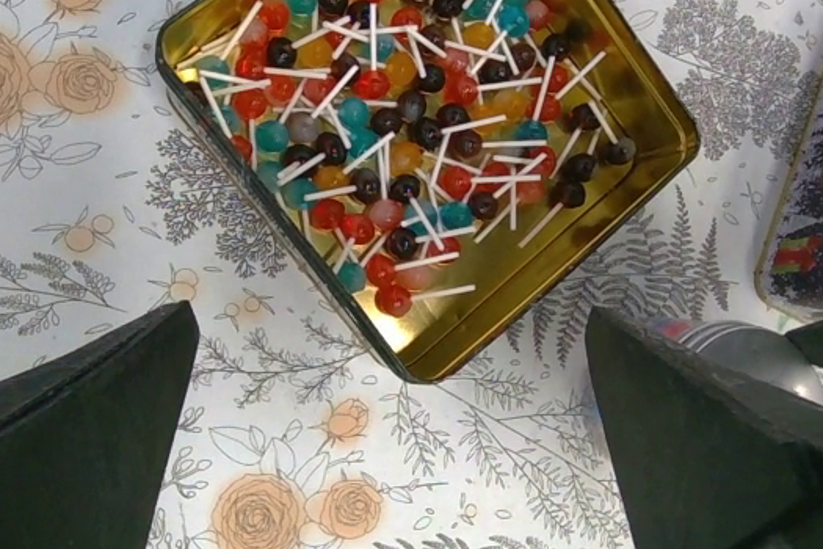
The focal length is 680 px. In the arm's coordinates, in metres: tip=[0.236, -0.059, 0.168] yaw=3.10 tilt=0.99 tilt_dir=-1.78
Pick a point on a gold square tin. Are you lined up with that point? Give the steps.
Gold square tin: at (427, 342)
Going straight down, the gripper lands at: (304, 311)
Offset right in the image ~ 0.055 m
Offset up in the image ~ -0.015 m
Image right, in the arm's axes = (cos(yaw), sin(yaw)) = (cos(3.10), sin(3.10)) = (-0.999, 0.042)
Image up, in the arm's axes = (-sin(yaw), cos(yaw)) = (-0.042, -0.999)
Move = offset right * image right + offset up * image up = 0.055 * (-0.999, 0.042) + (-0.015) * (-0.042, -0.999) = (-0.054, 0.017) m
New position = tip + move = (0.236, -0.059) + (-0.054, 0.017) = (0.182, -0.042) m
Length of the move = sqrt((-0.054)**2 + 0.017**2) = 0.057 m
Lined up (within 0.02 m)? 0.057 >= 0.02, so no
